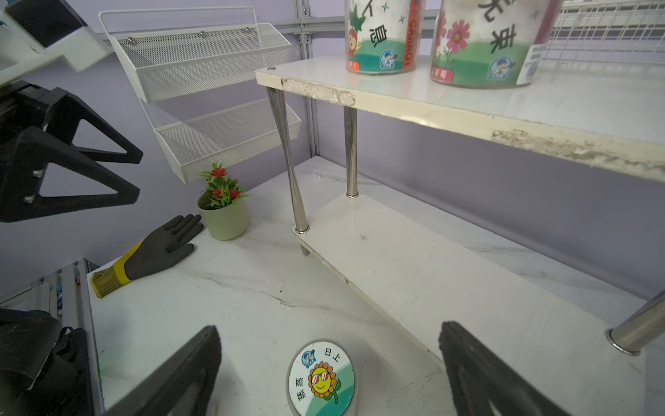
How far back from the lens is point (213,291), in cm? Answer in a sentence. Point (213,291) has a depth from the camera of 46.7 cm.
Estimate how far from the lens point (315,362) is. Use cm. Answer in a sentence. The distance between the lens and point (315,362) is 28.1 cm.
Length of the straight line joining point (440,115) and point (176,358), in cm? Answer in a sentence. The vector from point (440,115) to point (176,358) has a length of 18.9 cm.
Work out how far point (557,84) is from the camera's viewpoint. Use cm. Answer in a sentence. Relative to the camera, point (557,84) sits at a depth of 18.4 cm.
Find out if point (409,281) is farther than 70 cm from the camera No
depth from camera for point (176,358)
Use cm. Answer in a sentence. Seen from the camera, point (176,358) lies at a depth of 7.5 cm.
